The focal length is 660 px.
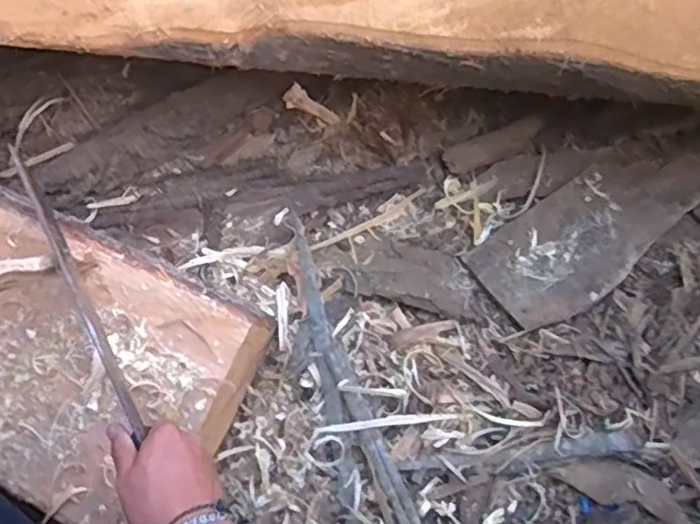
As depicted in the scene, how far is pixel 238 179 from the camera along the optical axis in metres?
0.920

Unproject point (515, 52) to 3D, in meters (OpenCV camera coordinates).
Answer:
(0.176, -0.224, 0.701)

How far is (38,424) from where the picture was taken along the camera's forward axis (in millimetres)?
656

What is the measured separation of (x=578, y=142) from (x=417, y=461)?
1.634 ft

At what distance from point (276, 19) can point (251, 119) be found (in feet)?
0.905

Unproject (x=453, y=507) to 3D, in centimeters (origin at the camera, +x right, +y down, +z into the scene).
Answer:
(12.3, 29.4, 79.9)

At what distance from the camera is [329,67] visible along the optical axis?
732 mm

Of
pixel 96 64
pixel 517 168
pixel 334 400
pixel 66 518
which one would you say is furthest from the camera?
pixel 96 64

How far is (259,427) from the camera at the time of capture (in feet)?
2.740

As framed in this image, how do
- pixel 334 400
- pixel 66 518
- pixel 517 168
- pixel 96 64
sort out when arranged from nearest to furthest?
pixel 66 518
pixel 334 400
pixel 517 168
pixel 96 64

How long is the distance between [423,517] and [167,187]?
55.1 centimetres

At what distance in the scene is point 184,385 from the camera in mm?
655

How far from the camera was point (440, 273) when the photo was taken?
0.878 metres

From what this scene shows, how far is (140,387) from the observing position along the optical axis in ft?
2.141

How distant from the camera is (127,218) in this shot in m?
0.902

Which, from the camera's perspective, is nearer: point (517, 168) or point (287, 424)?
point (287, 424)

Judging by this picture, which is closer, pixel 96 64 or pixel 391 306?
pixel 391 306

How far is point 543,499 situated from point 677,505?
152 millimetres

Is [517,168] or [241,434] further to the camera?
[517,168]

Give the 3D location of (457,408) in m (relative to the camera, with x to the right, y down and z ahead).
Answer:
(0.133, 0.181, 0.822)

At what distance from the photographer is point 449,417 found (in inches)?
32.33

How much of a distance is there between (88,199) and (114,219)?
1.96 inches

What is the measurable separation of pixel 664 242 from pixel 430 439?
412 mm
